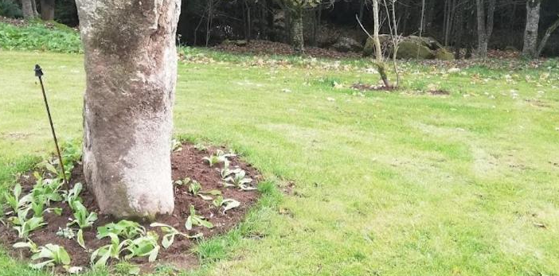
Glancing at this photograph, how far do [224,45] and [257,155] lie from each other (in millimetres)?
18024

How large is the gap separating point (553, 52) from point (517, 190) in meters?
22.3

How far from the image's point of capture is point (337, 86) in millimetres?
11137

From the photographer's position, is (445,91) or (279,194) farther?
(445,91)

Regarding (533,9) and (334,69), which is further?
(533,9)

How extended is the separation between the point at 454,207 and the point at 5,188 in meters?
3.88

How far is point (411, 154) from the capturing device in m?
6.56

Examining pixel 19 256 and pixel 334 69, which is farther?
pixel 334 69

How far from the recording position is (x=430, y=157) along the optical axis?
21.4 feet

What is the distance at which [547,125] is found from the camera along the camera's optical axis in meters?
8.40

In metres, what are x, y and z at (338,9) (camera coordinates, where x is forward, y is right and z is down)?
(28.60, 3.01, -6.57)

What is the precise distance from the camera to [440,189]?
5.44 meters

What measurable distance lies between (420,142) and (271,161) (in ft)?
7.38

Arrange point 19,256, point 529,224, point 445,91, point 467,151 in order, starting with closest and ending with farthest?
point 19,256
point 529,224
point 467,151
point 445,91

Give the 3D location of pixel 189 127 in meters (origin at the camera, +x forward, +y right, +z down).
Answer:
(6.89, -1.07, -0.13)

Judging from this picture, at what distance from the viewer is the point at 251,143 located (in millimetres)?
6351

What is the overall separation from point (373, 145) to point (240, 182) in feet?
7.55

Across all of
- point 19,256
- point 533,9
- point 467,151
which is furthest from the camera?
point 533,9

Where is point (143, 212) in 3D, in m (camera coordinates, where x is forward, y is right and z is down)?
(4.34, -1.01, 0.56)

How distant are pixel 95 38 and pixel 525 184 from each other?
170 inches

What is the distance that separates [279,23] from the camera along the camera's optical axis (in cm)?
2606

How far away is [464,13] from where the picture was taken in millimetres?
25606

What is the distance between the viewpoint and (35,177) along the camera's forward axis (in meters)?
5.13
